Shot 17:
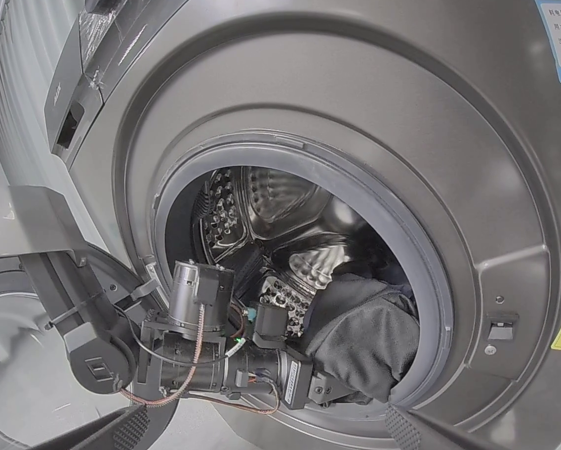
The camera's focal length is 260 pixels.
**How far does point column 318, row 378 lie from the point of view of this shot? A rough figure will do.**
8 in

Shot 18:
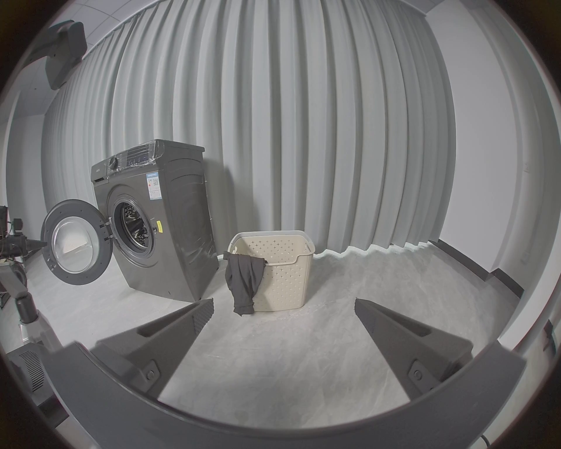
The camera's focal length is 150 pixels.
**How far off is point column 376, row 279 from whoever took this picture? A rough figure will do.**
35 in

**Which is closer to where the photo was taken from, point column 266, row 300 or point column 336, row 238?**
point column 266, row 300

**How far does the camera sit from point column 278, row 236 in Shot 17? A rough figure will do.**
23 in

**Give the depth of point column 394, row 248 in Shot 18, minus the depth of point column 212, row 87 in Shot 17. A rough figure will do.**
43 in

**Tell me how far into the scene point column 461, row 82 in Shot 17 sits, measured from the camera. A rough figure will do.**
4 in

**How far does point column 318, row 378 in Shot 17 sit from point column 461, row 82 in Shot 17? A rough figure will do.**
10 in

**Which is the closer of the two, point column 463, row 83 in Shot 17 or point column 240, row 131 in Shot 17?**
point column 463, row 83 in Shot 17

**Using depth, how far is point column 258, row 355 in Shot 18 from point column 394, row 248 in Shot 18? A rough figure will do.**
57 in

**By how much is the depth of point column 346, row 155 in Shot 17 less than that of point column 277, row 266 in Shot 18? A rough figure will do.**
18 in

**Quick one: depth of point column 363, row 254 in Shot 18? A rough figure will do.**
48 in

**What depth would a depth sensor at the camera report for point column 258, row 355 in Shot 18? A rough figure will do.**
20 in

